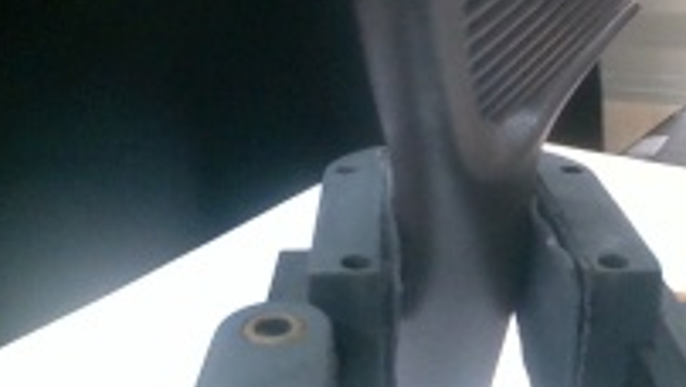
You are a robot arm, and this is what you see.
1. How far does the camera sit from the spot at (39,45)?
around 46 in
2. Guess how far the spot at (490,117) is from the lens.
around 3 in
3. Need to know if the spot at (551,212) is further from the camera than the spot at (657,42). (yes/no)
no
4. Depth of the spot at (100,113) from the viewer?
around 49 in
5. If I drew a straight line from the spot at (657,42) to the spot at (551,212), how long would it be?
around 66 in
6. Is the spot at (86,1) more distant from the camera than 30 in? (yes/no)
yes
